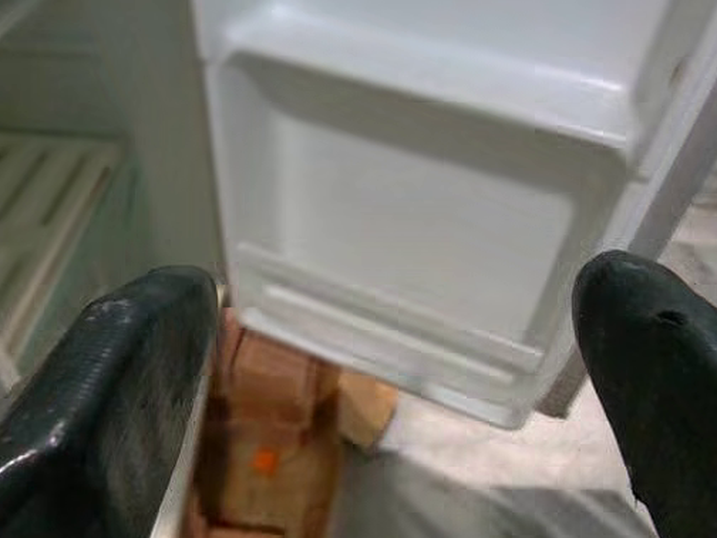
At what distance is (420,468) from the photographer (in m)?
0.875

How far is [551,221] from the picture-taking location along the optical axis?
17.87 inches

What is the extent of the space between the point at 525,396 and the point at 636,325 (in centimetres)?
49.9

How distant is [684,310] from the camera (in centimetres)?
7.6

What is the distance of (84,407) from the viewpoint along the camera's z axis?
2.36 inches

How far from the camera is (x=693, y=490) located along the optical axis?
0.070 metres

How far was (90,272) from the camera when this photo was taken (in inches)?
20.91

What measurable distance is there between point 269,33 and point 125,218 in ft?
0.890

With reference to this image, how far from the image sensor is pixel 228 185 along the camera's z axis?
0.531m

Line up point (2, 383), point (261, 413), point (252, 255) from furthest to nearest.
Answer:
1. point (261, 413)
2. point (252, 255)
3. point (2, 383)

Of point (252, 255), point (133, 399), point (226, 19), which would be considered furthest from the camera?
point (252, 255)

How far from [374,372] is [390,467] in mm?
314

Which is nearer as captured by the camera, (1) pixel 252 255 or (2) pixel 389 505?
(1) pixel 252 255

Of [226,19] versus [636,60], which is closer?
[636,60]

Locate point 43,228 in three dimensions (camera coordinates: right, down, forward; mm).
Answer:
(-283, -36, 519)

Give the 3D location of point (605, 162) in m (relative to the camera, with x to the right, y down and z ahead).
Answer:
(0.166, -0.072, 0.392)

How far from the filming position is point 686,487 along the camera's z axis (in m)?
0.071

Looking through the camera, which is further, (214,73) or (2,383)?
(214,73)

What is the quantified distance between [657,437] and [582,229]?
39.1cm

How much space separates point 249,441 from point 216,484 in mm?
73

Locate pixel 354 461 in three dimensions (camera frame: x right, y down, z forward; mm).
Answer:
(-6, 289, 875)

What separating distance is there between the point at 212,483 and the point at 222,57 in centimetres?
62.0

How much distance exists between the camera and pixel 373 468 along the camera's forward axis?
87.0 centimetres
